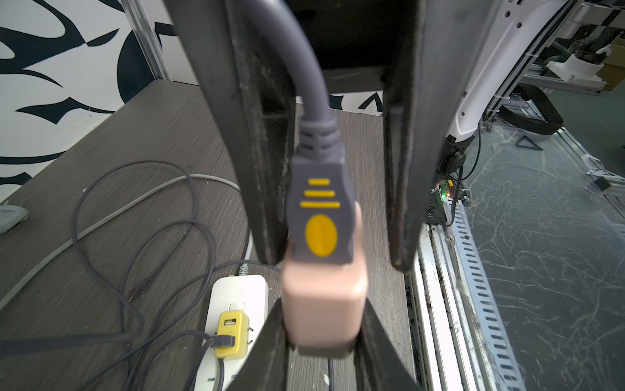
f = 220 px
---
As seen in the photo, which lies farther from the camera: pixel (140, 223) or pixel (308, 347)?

pixel (140, 223)

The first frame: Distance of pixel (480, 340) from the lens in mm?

321

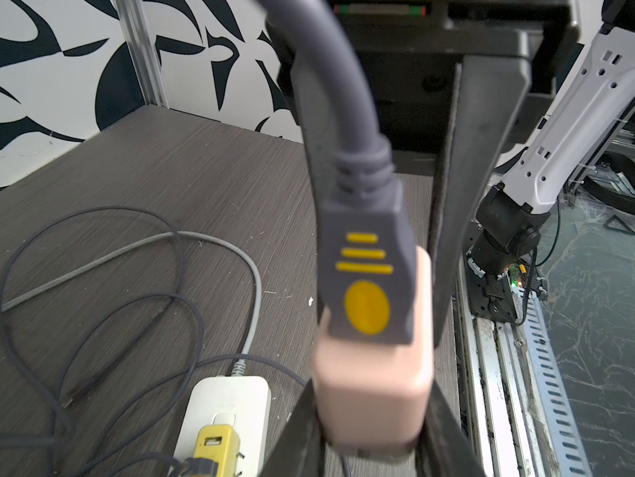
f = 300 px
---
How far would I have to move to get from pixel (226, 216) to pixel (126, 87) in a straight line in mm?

460

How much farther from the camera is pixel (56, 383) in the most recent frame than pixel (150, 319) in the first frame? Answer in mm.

52

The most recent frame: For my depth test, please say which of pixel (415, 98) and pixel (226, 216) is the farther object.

pixel (226, 216)

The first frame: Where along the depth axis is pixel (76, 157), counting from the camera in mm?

459

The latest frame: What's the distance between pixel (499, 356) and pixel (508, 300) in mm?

89

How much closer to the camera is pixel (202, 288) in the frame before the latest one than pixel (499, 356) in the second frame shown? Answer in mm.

62

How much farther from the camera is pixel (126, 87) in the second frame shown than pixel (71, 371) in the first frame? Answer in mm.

494

